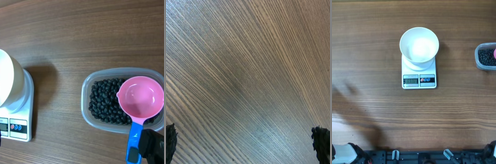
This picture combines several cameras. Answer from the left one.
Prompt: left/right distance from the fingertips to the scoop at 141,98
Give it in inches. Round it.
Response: right: 5

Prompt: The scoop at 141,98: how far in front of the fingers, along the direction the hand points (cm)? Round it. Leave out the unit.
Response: 17

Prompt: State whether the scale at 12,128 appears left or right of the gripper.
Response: left

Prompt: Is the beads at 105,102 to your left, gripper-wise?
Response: no

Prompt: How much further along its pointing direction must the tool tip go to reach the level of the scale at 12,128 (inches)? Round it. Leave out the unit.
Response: 10

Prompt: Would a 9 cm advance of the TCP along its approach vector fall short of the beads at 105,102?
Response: yes

